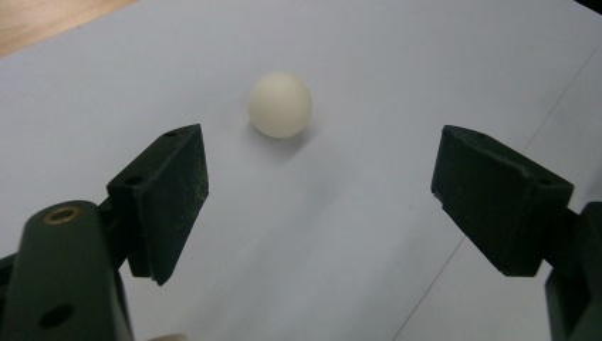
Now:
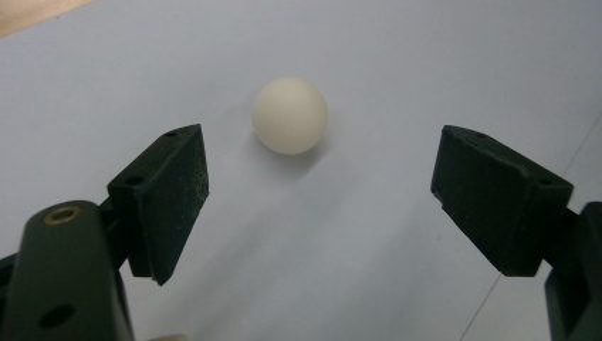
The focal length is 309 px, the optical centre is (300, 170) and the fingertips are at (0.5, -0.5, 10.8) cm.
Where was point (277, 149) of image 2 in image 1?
[271, 135]
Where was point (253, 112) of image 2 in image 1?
[248, 103]
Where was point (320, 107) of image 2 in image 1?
[305, 97]
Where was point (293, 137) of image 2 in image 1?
[284, 124]
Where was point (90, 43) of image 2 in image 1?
[106, 49]
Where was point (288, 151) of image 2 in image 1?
[280, 136]
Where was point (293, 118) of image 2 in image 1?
[282, 106]
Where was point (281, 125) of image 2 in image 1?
[273, 112]
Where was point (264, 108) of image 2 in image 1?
[258, 99]
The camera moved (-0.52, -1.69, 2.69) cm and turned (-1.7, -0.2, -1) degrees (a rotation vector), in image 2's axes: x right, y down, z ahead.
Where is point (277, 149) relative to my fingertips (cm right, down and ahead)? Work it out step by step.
In image 1: (271, 135)
Lens distortion: small
With the camera's turn undone = (271, 135) rotated by (1.7, 0.2, 1) degrees = (273, 125)
Shift in y = 125 − 149 = -24 px
Pixels from centre = 125 − 170 = -45 px
Depth = (focal length × move down − pixels from centre × move ahead) / shift = (309 × (-1.69) − (-45) × 2.69) / (-24) = (-522.21 − (-121.05)) / (-24) = -401.16 / (-24) = 16.7 cm
Right of the camera = (x − centre x) × depth / focal length = (277 − 300) × 16.7 / 309 = -1.2 cm
Down from the camera = (y − centre y) × depth / focal length = (149 − 170) × 16.7 / 309 = -1.1 cm
From the fingertips = (right, down, depth) − fingertips = (-1.2, -1.1, 16.7) − (0.5, -0.5, 10.8) = (-1.7, -0.6, 5.9) cm
Would the fingertips close on that exact spot? no
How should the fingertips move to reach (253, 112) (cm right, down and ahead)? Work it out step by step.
In image 1: (248, 103)
Lens distortion: small
With the camera's turn undone = (248, 103) rotated by (1.7, 0.2, 1) degrees = (250, 92)
Shift in y = 92 − 112 = -20 px
Pixels from centre = 92 − 170 = -78 px
Depth = (focal length × move down − pixels from centre × move ahead) / shift = (309 × (-1.69) − (-78) × 2.69) / (-20) = (-522.21 − (-209.82)) / (-20) = -312.39 / (-20) = 15.6 cm
Right of the camera = (x − centre x) × depth / focal length = (253 − 300) × 15.6 / 309 = -2.4 cm
Down from the camera = (y − centre y) × depth / focal length = (112 − 170) × 15.6 / 309 = -2.9 cm
From the fingertips = (right, down, depth) − fingertips = (-2.4, -2.9, 15.6) − (0.5, -0.5, 10.8) = (-2.9, -2.4, 4.8) cm
Would the fingertips close on that exact spot? no
